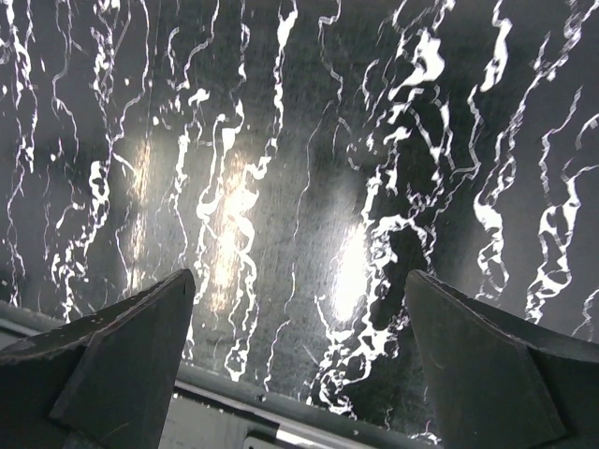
In this picture, how far from the camera is the point at (11, 126) (cm)? Leave out the unit. Answer: 41
I want to know how far the point at (475, 423) is from the camera. [cm] Leave out the unit. Answer: 9
How far back from the lens is the point at (361, 312) (cm)? Leave out the unit. Answer: 35
How much distance separates the camera from the point at (140, 57) (cm)? Leave out the unit. Answer: 36
the point at (40, 407) vs the point at (468, 185), which is further away Answer: point at (468, 185)
Report the depth value at the point at (9, 311). [cm] Leave out the unit. Answer: 46
How much distance lies between the point at (9, 311) and the point at (40, 407), point to point (cm)? Leave out the unit. Answer: 52
